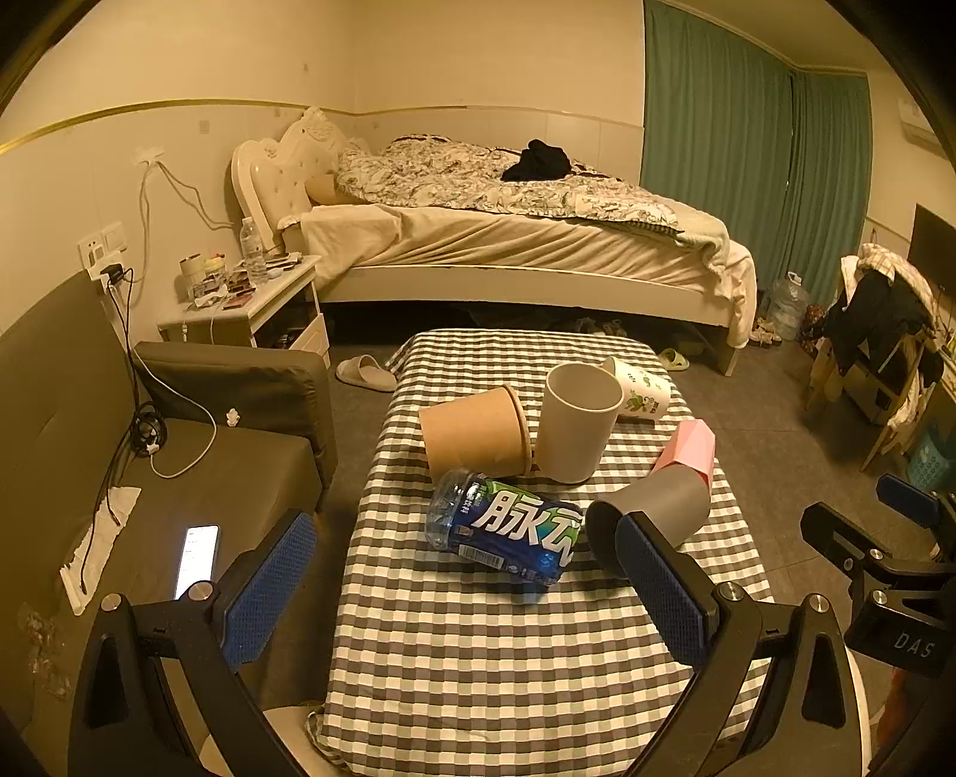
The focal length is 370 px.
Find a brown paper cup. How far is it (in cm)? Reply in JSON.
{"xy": [474, 439], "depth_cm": 30.6}
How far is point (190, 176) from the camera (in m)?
0.767
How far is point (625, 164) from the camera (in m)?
2.073
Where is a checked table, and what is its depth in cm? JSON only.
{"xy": [478, 627], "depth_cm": 24.2}
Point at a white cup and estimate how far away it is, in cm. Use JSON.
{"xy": [576, 430], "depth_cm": 29.9}
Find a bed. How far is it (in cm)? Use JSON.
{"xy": [508, 238], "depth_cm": 117.5}
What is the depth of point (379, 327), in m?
1.613
